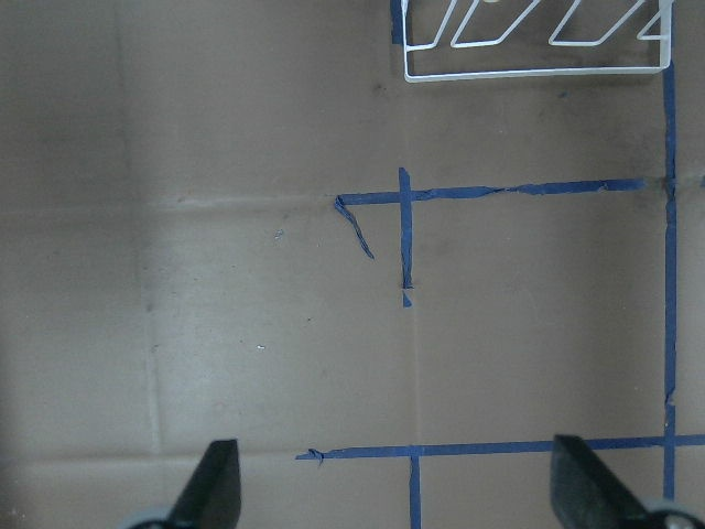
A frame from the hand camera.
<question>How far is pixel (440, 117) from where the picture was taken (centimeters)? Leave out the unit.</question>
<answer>45.7</answer>
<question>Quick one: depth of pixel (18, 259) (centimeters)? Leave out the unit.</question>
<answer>48.1</answer>
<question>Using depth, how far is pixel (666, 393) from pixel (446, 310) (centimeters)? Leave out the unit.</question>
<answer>21.8</answer>
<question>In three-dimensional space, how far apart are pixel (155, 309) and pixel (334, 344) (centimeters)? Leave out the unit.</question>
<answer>17.1</answer>
